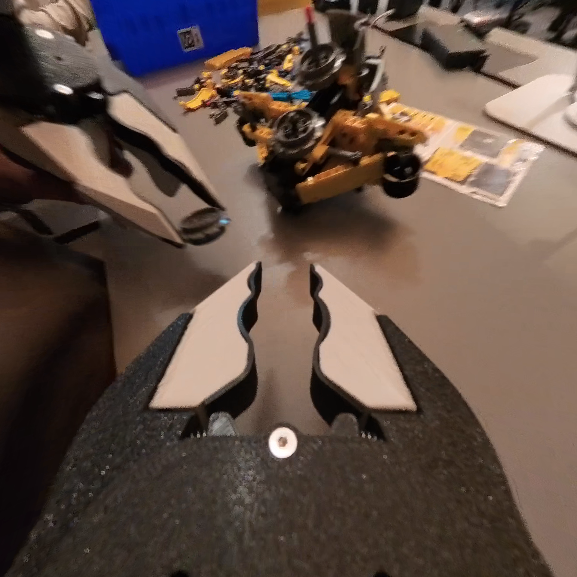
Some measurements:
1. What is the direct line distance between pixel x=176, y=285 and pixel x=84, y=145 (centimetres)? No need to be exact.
About 11 centimetres.
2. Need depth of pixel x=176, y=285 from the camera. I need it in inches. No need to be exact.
9 inches, roughly.
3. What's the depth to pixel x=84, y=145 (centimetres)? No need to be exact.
Close to 15 centimetres.
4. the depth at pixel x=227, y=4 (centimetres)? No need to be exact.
About 44 centimetres.
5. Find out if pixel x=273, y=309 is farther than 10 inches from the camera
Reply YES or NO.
NO.
